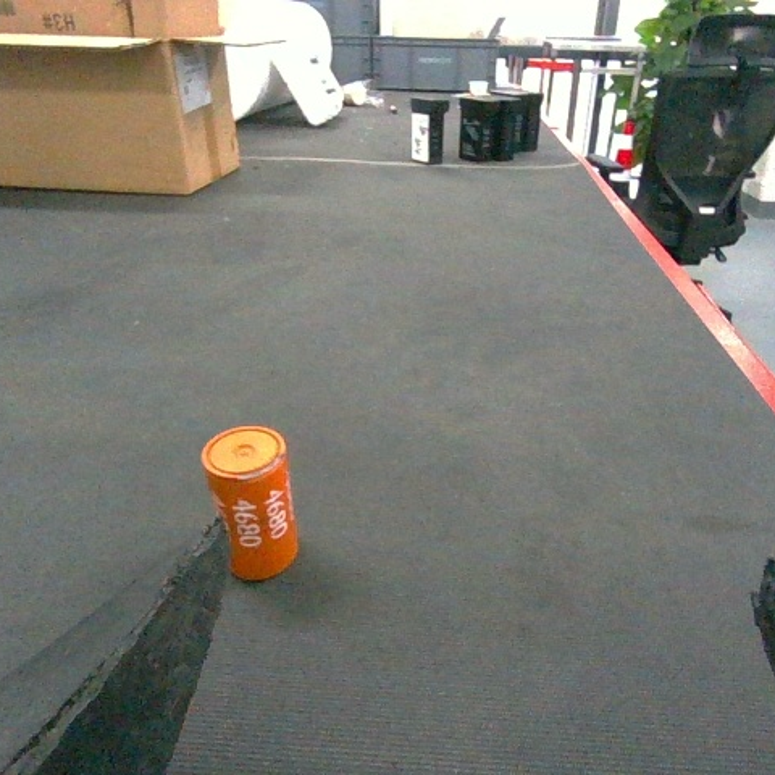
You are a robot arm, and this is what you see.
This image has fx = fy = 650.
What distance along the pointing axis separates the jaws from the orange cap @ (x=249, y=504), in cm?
19.7 centimeters.
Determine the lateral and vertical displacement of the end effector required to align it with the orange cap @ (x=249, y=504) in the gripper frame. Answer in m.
Left: 0.103 meters, then down: 0.153 meters.
